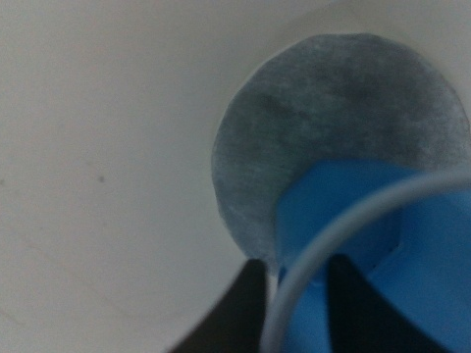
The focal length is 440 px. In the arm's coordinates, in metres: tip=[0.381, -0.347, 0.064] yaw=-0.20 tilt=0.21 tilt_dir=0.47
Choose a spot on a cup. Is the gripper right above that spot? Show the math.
Cup: at (461, 265)
Where the gripper would land: (282, 238)
Error right in the image: about 0.067 m
Error up in the image: about -0.019 m
Image right, in the arm's axes = (cos(yaw), sin(yaw)) = (cos(-0.20), sin(-0.20)) = (0.980, -0.199)
Image up, in the arm's axes = (-sin(yaw), cos(yaw)) = (0.199, 0.980)
Move = error right * image right + error up * image up = 0.067 * (0.980, -0.199) + (-0.019) * (0.199, 0.980) = (0.062, -0.032) m
New position = tip + move = (0.381, -0.347) + (0.062, -0.032) = (0.443, -0.379) m
Distance to move = sqrt(0.062^2 + (-0.032)^2) = 0.070 m
Lined up (within 0.02 m)? 0.070 >= 0.02, so no
